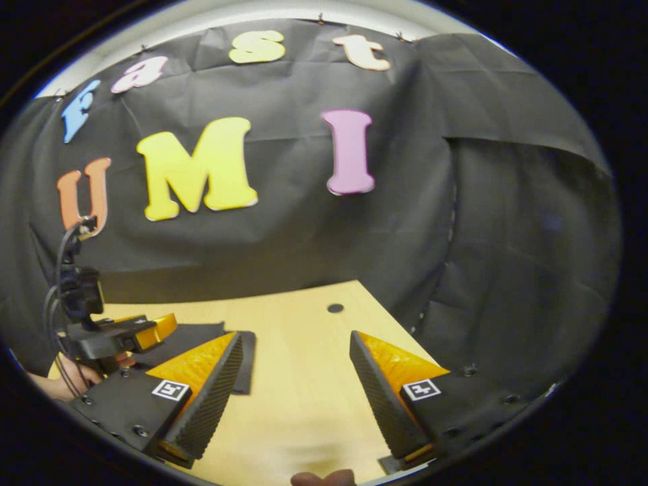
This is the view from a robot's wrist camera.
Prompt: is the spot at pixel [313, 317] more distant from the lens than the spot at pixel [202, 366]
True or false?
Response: True

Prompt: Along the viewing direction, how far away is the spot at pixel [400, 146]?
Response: By my estimate, the spot at pixel [400, 146] is 69.4 centimetres from the camera.

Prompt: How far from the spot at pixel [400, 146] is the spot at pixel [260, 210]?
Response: The distance separating the spot at pixel [260, 210] and the spot at pixel [400, 146] is roughly 56.4 centimetres.

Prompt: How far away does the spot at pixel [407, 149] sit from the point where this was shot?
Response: Measured from the camera, the spot at pixel [407, 149] is 70.2 centimetres away.

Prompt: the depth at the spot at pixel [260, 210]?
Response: Along the camera's viewing axis, the spot at pixel [260, 210] is 62.0 centimetres out.

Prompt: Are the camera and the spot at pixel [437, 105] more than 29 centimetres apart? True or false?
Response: True

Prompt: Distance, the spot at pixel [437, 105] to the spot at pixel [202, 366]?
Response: The straight-line distance between the spot at pixel [437, 105] and the spot at pixel [202, 366] is 107.3 centimetres.

